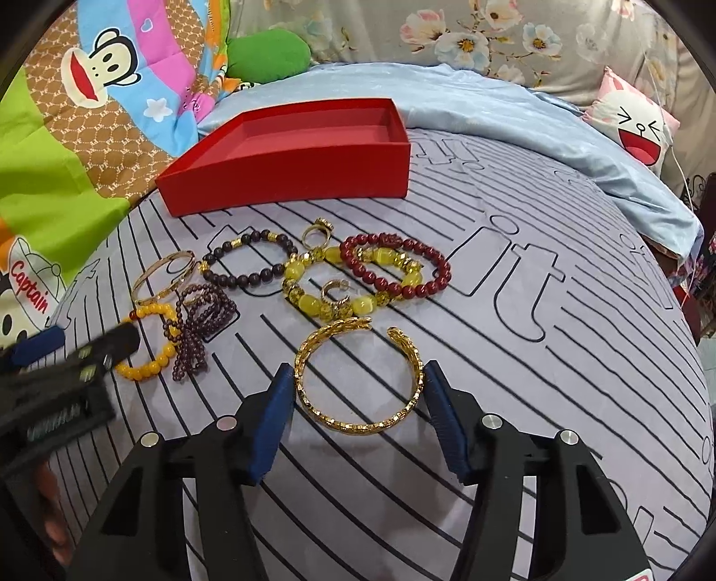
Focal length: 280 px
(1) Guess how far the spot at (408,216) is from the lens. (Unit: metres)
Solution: 0.205
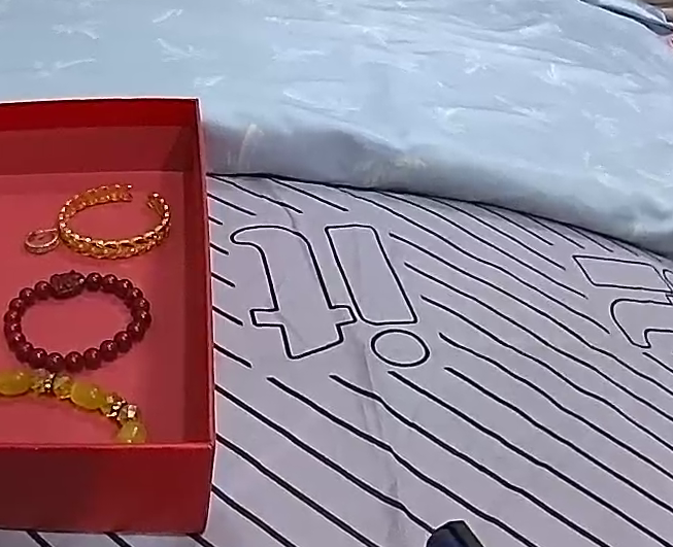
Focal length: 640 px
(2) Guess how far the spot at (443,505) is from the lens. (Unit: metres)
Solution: 0.221
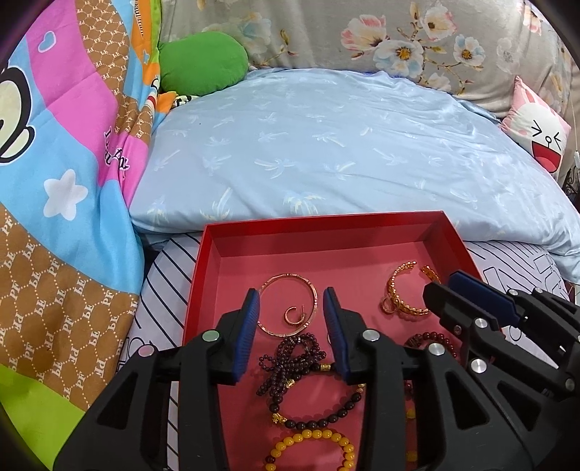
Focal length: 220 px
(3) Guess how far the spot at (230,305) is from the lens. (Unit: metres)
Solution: 0.188
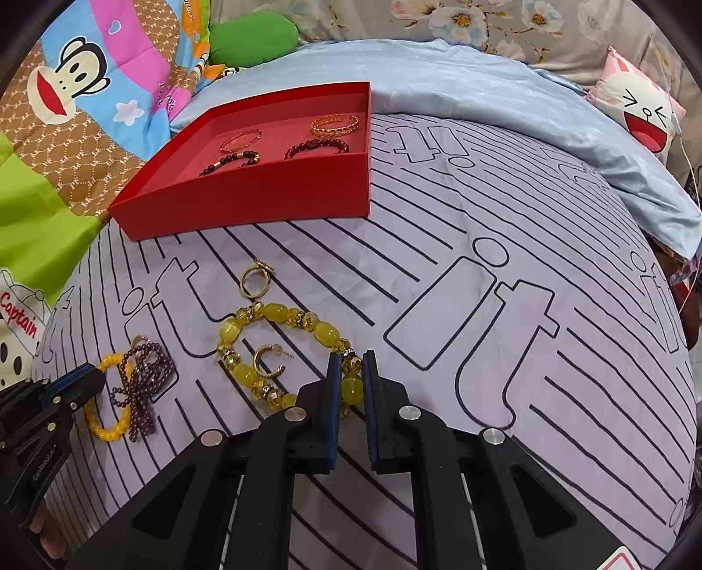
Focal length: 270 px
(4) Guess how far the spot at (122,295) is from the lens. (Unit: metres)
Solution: 0.167
